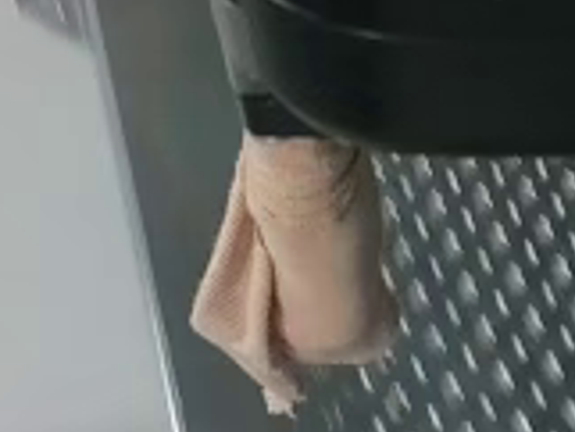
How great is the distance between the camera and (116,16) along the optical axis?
0.494m

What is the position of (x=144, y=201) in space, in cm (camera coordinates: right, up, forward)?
(-5.4, 0.5, 43.4)

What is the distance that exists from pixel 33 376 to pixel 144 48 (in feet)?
0.519

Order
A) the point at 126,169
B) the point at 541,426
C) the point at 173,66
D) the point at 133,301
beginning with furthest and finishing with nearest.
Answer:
the point at 173,66 > the point at 126,169 > the point at 133,301 > the point at 541,426

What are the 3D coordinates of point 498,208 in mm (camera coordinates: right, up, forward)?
(85, 3, 436)

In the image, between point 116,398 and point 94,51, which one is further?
point 94,51

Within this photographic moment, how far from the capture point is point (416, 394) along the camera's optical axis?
1.257 feet

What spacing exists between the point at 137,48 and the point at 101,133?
1.65 inches

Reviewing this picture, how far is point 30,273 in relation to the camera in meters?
0.423

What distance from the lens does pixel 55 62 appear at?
49.6 centimetres

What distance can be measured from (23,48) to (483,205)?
0.700 ft

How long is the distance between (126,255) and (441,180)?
0.419 ft

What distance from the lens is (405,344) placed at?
0.396 m

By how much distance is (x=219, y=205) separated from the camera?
1.432 ft

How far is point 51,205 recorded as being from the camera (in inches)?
17.55

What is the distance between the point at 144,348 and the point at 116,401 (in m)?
0.023

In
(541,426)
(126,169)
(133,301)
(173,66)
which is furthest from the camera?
(173,66)

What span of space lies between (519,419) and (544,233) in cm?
8.6

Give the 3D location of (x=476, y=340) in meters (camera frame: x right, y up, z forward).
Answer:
(0.070, -0.046, 0.397)

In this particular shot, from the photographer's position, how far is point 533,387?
386mm

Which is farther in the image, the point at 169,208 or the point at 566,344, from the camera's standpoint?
the point at 169,208

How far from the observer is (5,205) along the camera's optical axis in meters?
0.444

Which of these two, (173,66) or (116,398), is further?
(173,66)
